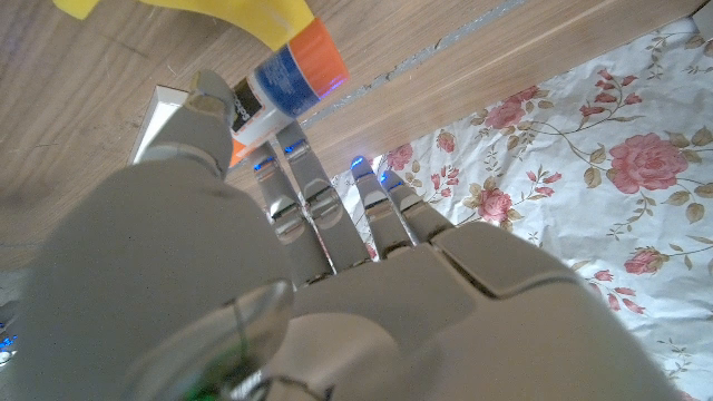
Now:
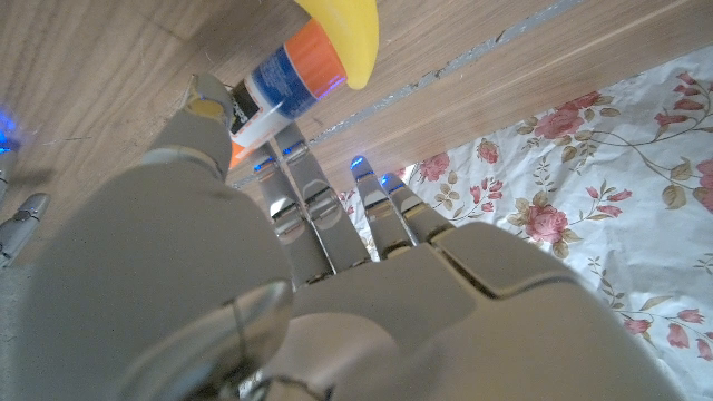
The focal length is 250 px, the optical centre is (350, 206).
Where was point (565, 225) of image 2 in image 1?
[510, 206]
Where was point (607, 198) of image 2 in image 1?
[543, 181]
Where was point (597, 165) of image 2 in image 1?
[535, 152]
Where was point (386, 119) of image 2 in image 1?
[347, 116]
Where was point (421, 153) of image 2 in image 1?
[388, 144]
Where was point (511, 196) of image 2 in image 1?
[466, 182]
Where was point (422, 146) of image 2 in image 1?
[388, 138]
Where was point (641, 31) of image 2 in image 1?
[560, 37]
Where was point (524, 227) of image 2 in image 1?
[476, 209]
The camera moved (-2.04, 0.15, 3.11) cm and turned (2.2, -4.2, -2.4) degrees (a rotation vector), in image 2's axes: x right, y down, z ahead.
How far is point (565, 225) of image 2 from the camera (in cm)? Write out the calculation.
In image 1: (510, 206)
Lens distortion: small
Without the rotation = (510, 206) rotated by (-2.2, 4.2, 2.4) degrees = (537, 223)
Parallax in x = 537 − 565 = -28 px
Pixels from centre = 537 − 350 = 187 px
Depth = (focal length × move right − pixels from centre × move ahead) / parallax = (250 × (-2.04) − 187 × 3.11) / (-28) = (-510 − 581.57) / (-28) = -1091.57 / (-28) = 39.0 cm
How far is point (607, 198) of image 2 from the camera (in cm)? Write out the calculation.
In image 1: (543, 181)
Lens distortion: small
Without the rotation = (543, 181) rotated by (-2.2, 4.2, 2.4) degrees = (574, 198)
Parallax in x = 574 − 607 = -33 px
Pixels from centre = 574 − 350 = 224 px
Depth = (focal length × move right − pixels from centre × move ahead) / parallax = (250 × (-2.04) − 224 × 3.11) / (-33) = (-510 − 696.64) / (-33) = -1206.64 / (-33) = 36.6 cm
